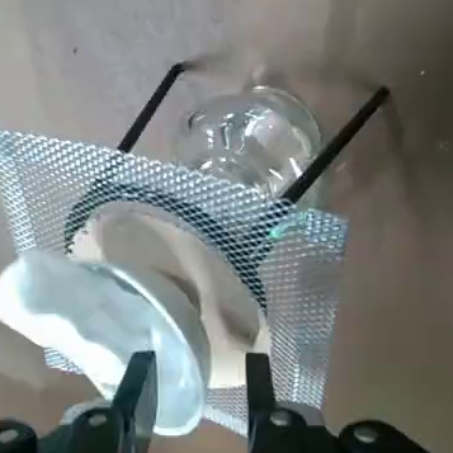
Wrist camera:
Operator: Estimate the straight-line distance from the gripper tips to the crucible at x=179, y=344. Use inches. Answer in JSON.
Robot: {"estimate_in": 0.5}
